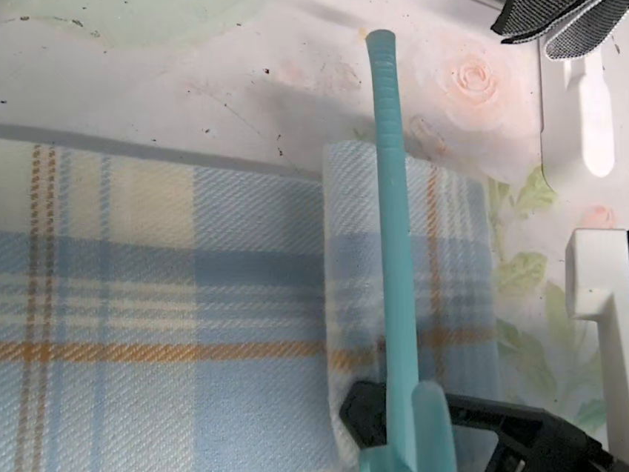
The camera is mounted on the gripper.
Give me the range from the camera to the surface at (433, 461). Measure in inches.
3.3 inches
What's the distance from my viewpoint to the surface at (38, 92), in inches?
10.8 inches
Camera-to-surface at (588, 263) range, in inches?
6.6 inches
